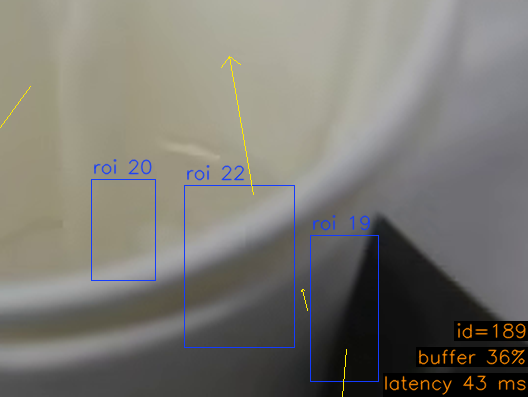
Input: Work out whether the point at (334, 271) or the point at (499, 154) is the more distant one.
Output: The point at (499, 154).
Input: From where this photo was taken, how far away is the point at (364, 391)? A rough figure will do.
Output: 104mm.
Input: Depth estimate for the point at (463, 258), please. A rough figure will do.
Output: 215mm.
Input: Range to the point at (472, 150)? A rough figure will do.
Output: 231mm.
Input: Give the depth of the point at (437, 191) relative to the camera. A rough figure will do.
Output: 224mm.
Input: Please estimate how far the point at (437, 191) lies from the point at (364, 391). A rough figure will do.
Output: 125mm.
